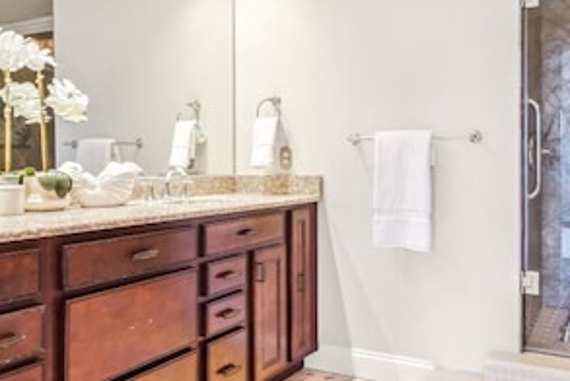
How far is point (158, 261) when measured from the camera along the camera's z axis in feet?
6.34

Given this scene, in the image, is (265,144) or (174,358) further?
(265,144)

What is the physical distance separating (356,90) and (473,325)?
4.08ft

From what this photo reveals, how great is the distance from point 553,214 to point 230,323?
186cm

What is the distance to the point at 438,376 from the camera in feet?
8.09

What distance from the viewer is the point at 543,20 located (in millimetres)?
2669

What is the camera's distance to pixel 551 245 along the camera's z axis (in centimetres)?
291

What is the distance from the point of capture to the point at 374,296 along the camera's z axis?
8.94ft

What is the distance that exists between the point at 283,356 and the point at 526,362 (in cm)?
108

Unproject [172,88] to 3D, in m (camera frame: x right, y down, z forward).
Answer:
(-0.56, -0.52, 2.86)

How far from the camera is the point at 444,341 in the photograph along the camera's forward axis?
2.55 meters

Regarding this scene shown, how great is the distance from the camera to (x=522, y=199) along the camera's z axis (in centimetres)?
238

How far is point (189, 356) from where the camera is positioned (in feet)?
6.78

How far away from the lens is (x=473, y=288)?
97.4 inches

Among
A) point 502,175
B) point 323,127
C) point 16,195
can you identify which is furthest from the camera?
point 323,127

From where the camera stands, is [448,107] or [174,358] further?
[448,107]

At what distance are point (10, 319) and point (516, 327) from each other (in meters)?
1.95

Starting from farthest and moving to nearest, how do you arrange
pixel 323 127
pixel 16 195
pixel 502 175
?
pixel 323 127
pixel 502 175
pixel 16 195

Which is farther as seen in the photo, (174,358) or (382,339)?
(382,339)

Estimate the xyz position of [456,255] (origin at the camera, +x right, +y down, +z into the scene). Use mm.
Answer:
(797, 300, 2509)

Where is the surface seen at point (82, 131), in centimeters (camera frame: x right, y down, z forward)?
(-84, -25, 243)

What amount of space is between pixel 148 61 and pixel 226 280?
3.90 ft

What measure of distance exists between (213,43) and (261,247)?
1191 millimetres
